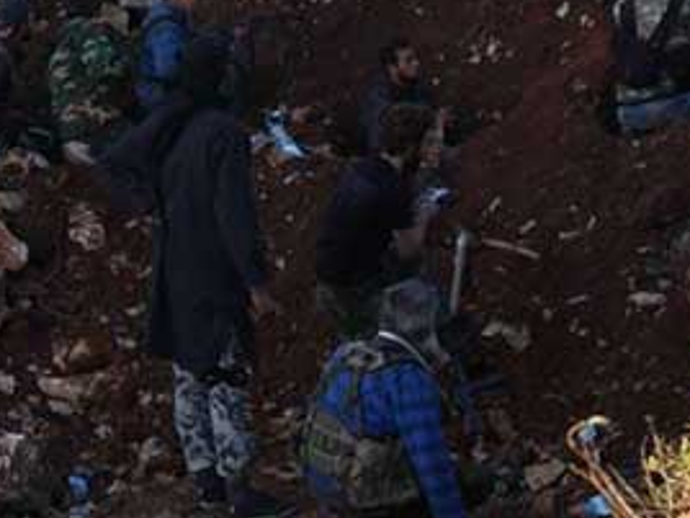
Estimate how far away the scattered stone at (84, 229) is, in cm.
890.6
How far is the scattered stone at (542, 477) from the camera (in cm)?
595.3
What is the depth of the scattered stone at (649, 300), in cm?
714.3
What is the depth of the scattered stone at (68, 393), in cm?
785.9
